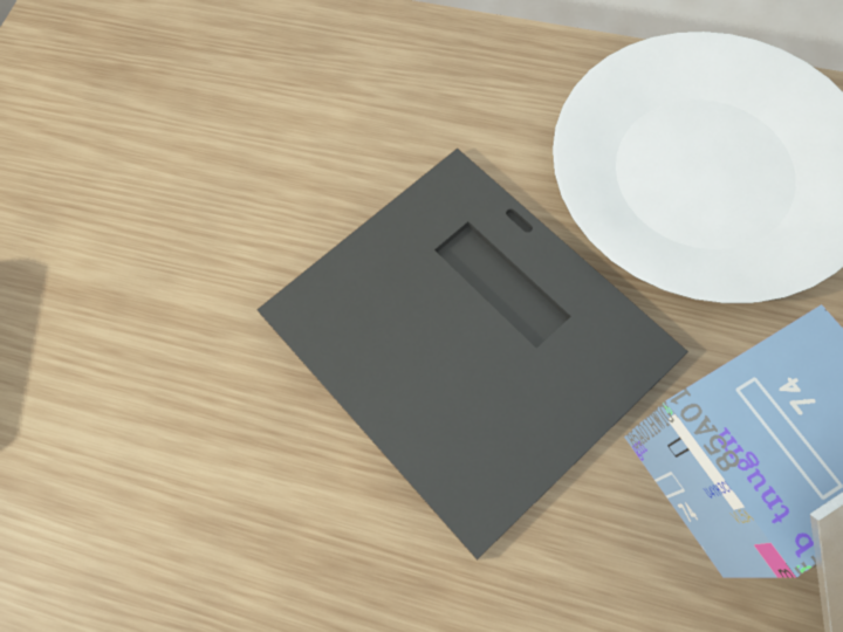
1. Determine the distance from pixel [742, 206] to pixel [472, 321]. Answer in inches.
8 inches
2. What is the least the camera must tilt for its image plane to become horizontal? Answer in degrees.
21 deg
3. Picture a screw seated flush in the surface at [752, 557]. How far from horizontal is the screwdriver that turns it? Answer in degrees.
0 deg
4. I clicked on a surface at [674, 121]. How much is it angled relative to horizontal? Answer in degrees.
0 deg
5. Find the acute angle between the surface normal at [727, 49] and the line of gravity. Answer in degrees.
23 deg
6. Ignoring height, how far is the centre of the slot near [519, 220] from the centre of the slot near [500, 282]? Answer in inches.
2 inches
